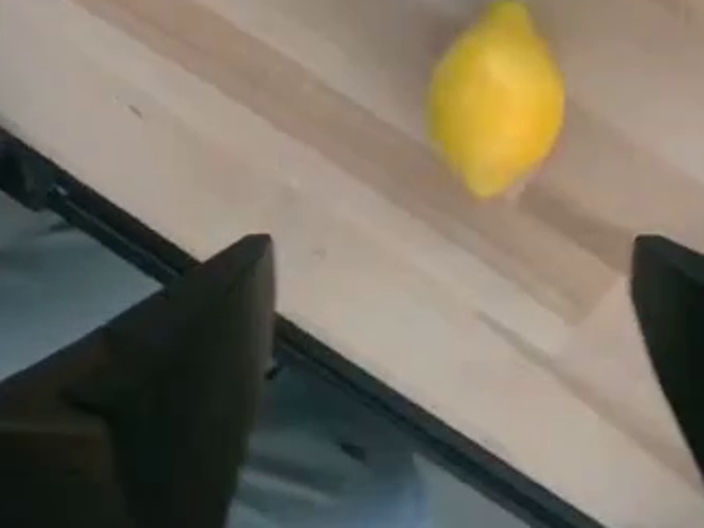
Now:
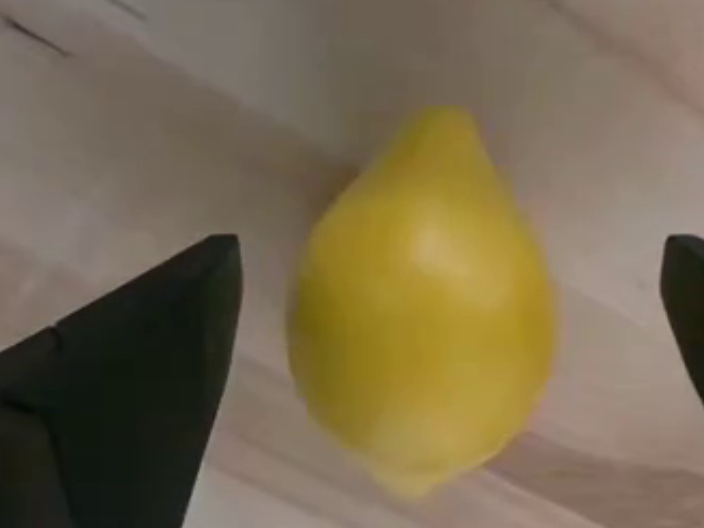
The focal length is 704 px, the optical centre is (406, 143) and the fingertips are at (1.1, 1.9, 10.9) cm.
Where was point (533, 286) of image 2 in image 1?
[550, 95]
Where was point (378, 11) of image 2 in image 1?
out of view
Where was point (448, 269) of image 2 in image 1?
[507, 84]
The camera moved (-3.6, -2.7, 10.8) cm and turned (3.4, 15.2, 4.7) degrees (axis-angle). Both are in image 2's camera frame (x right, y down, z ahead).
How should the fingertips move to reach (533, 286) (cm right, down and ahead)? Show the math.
Same point in image 1: (550, 95)
Lens distortion: small
Without the rotation = (550, 95) rotated by (-3.4, -15.2, -4.7) degrees = (359, 134)
Parallax in x = 359 − 533 = -174 px
Pixels from centre = 359 − 406 = -47 px
Depth = (focal length × move right − pixels from centre × move ahead) / parallax = (704 × (-3.6) − (-47) × 10.8) / (-174) = (-2534.4 − (-507.6)) / (-174) = -2026.8 / (-174) = 11.6 cm
Right of the camera = (x − centre x) × depth / focal length = (533 − 406) × 11.6 / 704 = 2.1 cm
Down from the camera = (y − centre y) × depth / focal length = (286 − 143) × 11.6 / 704 = 2.4 cm
Offset = (right, down, depth) − fingertips = (2.1, 2.4, 11.6) − (1.1, 1.9, 10.9) = (1.0, 0.5, 0.7) cm
Would closing now pinch that exact spot? yes
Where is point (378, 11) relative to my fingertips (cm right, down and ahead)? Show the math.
Same point in image 1: out of view, so can't triangulate
Depth ≈ 12.5 cm
Right of the camera = (x − centre x) × depth / focal length = (378 − 406) × 12.5 / 704 = -0.5 cm
Down from the camera = (y − centre y) × depth / focal length = (11 − 143) × 12.5 / 704 = -2.3 cm
Offset = (right, down, depth) − fingertips = (-0.5, -2.3, 12.5) − (1.1, 1.9, 10.9) = (-1.6, -4.2, 1.6) cm
Would closing now pinch that exact spot? no
